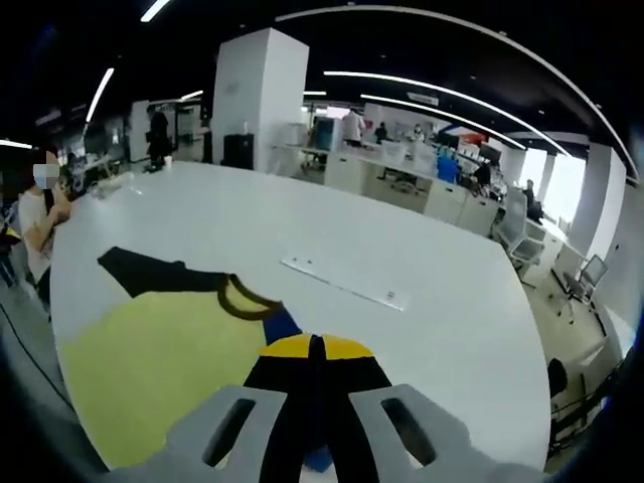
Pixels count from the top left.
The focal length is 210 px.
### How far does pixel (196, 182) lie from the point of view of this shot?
37.7 inches

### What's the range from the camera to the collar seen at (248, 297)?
14.8 inches

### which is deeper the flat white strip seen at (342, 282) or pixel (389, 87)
pixel (389, 87)

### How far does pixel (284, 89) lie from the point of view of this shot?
96.8 inches

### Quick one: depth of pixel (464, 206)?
69.9 inches

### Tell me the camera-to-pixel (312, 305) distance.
15.1 inches

